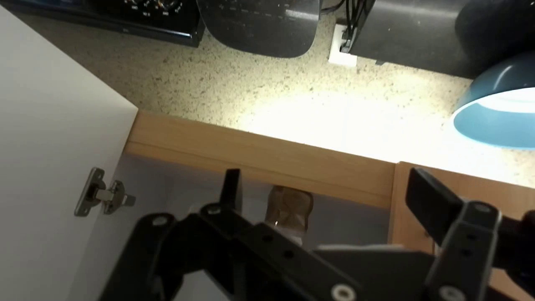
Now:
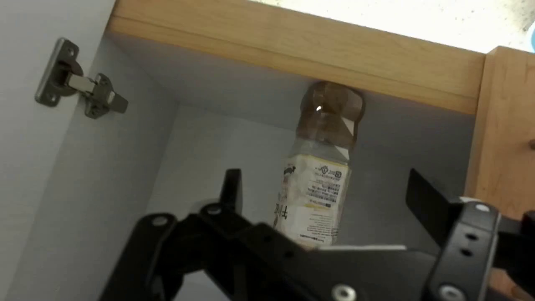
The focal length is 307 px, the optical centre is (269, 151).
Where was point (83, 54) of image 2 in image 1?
[107, 174]
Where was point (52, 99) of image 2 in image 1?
[85, 211]
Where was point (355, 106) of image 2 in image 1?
[305, 204]
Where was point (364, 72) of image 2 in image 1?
[310, 179]
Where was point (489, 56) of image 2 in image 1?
[397, 165]
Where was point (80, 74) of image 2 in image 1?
[103, 188]
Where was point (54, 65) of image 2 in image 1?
[88, 188]
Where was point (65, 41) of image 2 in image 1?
[96, 169]
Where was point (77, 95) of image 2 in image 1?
[100, 203]
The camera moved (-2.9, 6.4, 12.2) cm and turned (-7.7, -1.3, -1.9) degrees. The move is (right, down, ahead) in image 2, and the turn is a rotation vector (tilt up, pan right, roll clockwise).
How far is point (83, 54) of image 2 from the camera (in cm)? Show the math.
Same point in image 1: (107, 174)
Lens distortion: small
With the camera's turn undone = (107, 174) rotated by (7.7, 1.3, 1.9) degrees = (116, 127)
Parallax in y = 127 - 54 = 73 px
Pixels from centre = 127 - 151 = -24 px
Depth = (focal length * move down - pixels from centre * move ahead) / parallax = (307 * 6.4 - (-24) * 12.2) / 73 = (1964.8 - (-292.8)) / 73 = 2257.6 / 73 = 30.9 cm
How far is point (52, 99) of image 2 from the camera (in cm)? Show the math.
Same point in image 1: (85, 211)
Lens distortion: small
With the camera's turn undone = (85, 211) rotated by (7.7, 1.3, 1.9) degrees = (96, 163)
Parallax in y = 163 - 99 = 64 px
Pixels from centre = 163 - 151 = 12 px
Depth = (focal length * move down - pixels from centre * move ahead) / parallax = (307 * 6.4 - 12 * 12.2) / 64 = (1964.8 - 146.4) / 64 = 1818.4 / 64 = 28.4 cm
